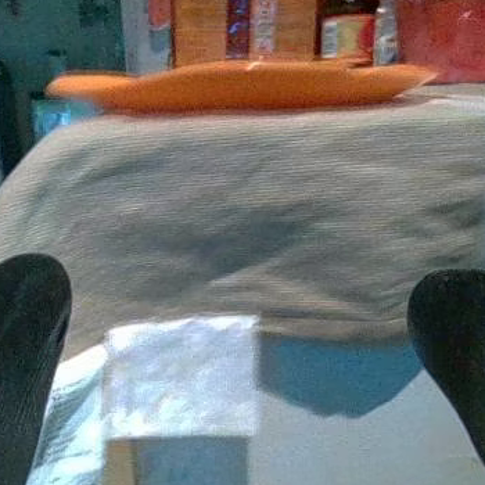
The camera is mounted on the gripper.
**Question:** I need the bowl at (463, 29) at the orange plate at (221, 85). Do I move it left or right in the picture?
**Answer:** Left

**Question:** If the bowl at (463, 29) is the reference, is the orange plate at (221, 85) closer to the camera or farther away?
**Answer:** Closer

**Question:** Which way, closer to the camera or farther from it, must the orange plate at (221, 85) be carried to arrive at the brown box at (276, 15)?
**Answer:** Farther

**Question:** is a 10 mm opening between the fingers too small for the orange plate at (221, 85)? True or false?
**Answer:** True

**Question:** In relation to the brown box at (276, 15), is the bowl at (463, 29) right or left in the image?
**Answer:** Right

